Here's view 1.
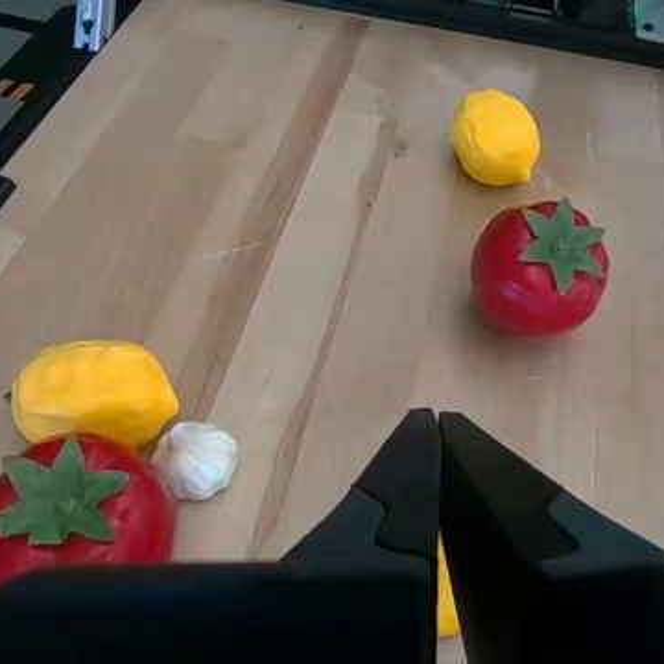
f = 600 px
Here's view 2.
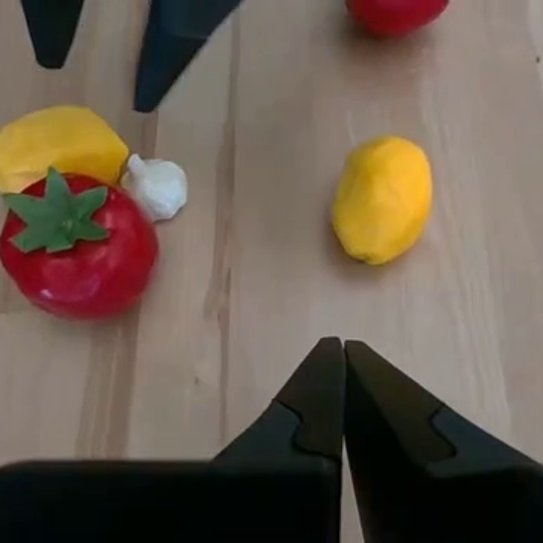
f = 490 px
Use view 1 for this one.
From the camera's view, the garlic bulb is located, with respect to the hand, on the left.
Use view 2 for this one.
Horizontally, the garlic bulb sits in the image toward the left.
